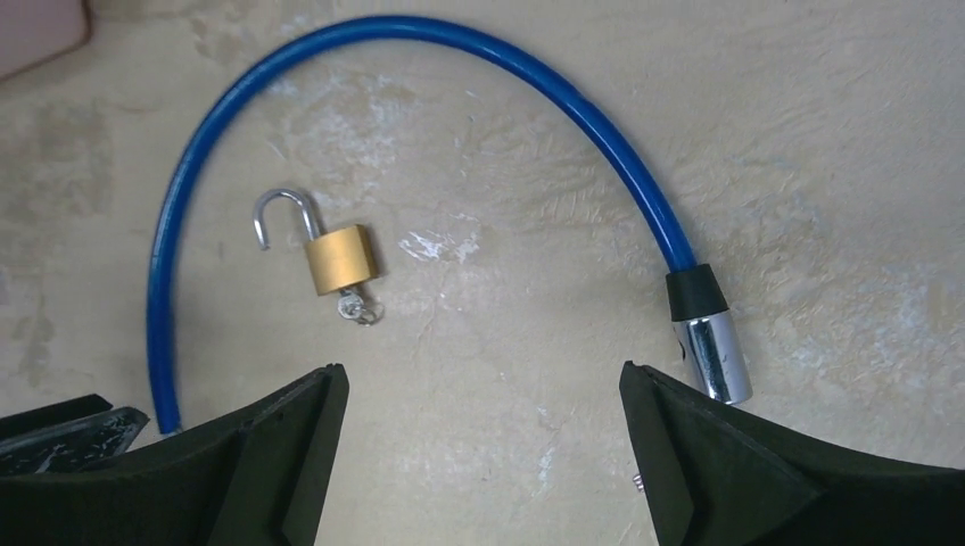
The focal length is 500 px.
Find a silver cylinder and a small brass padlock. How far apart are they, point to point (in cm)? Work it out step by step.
Silver cylinder: pixel (704, 332), depth ≈ 21.0 cm
Small brass padlock: pixel (343, 266), depth ≈ 27.1 cm
Offset across the image ≈ 17.5 cm
Depth offset = 27.1 − 21.0 = 6.1 cm
Straight-line distance = √(offset across the image² + depth offset²) = √(17.5² + 6.1²) = 18.5 cm
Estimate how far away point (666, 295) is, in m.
0.236
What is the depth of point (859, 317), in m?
0.214
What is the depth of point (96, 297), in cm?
34.7
